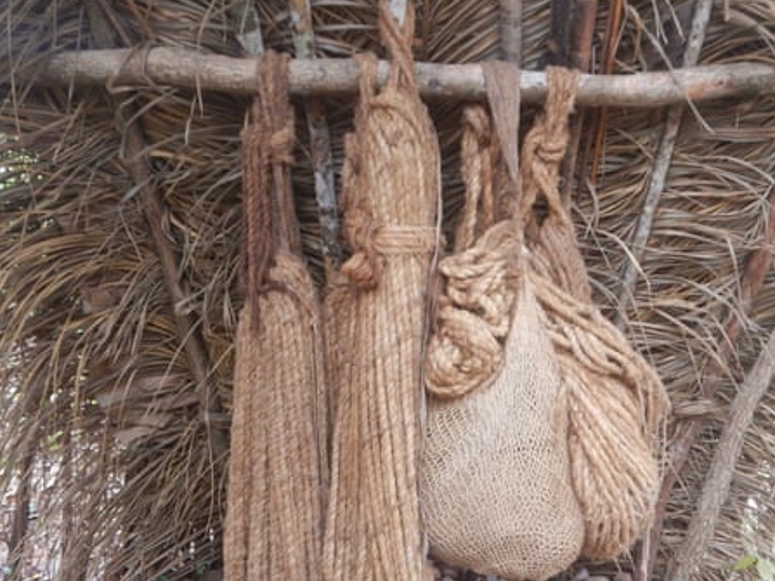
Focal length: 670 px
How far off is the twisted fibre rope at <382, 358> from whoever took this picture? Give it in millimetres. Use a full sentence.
In camera coordinates, the twisted fibre rope at <382, 358> has a depth of 1042 millimetres.
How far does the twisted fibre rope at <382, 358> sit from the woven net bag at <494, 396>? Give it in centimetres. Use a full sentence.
Taking depth into account, the woven net bag at <494, 396> and the twisted fibre rope at <382, 358> are 18.4 centimetres apart.
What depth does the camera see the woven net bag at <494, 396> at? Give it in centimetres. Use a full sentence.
Measured from the camera, the woven net bag at <494, 396> is 103.2 centimetres away.
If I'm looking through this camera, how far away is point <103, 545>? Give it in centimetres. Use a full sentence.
The depth of point <103, 545> is 147.1 centimetres.
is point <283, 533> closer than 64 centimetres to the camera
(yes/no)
no
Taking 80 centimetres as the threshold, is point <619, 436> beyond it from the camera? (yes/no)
yes
